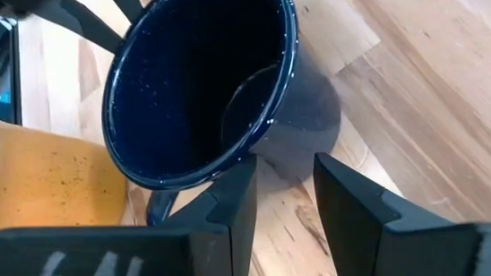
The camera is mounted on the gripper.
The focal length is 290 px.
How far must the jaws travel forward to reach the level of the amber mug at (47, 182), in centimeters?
6.1 cm
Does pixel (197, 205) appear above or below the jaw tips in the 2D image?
Below
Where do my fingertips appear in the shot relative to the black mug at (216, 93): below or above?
Below
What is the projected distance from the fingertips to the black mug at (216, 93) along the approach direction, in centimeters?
8.8 cm
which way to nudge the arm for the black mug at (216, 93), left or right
Left
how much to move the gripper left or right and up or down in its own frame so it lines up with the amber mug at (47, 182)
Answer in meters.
0.147 m to the left; 0.048 m down
